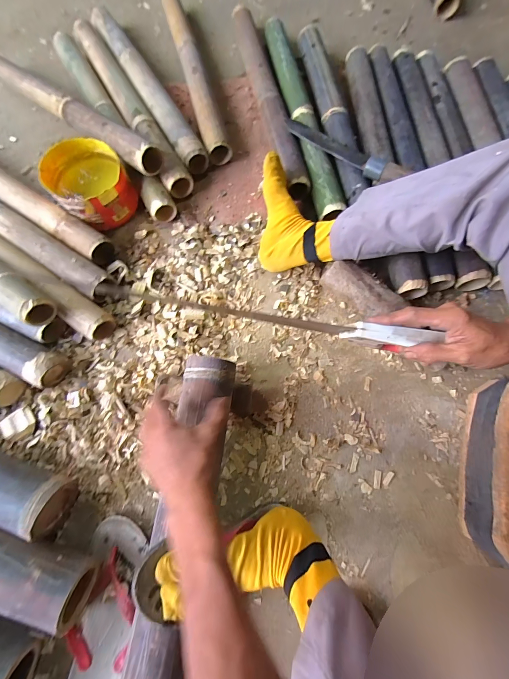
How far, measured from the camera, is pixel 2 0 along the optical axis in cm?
86.8

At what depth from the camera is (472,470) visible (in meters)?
0.45

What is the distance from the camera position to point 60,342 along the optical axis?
0.54m

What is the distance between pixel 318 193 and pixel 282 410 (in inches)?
17.01

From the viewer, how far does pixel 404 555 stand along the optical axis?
458 mm

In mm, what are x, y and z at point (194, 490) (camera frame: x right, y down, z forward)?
(-57, 144, 296)

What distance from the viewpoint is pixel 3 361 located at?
0.50 metres

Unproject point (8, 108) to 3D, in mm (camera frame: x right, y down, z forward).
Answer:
(-617, -584, 731)

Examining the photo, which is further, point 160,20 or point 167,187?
point 160,20

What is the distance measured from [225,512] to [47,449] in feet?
0.99

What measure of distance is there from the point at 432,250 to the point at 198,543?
482mm

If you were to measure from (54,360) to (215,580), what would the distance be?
43.0 cm

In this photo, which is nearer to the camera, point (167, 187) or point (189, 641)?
point (189, 641)

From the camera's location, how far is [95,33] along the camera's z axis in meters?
0.74

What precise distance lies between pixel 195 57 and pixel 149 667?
3.629 feet

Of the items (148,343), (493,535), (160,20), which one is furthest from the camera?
(160,20)

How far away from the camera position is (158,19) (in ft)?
2.70

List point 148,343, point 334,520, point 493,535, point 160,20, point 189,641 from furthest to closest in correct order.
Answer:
1. point 160,20
2. point 148,343
3. point 334,520
4. point 493,535
5. point 189,641

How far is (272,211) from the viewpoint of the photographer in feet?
1.74

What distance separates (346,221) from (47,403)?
0.59 m

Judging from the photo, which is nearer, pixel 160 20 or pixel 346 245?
pixel 346 245

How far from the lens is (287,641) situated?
1.393 feet

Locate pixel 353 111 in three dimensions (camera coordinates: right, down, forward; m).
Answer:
(0.231, -0.534, 0.645)
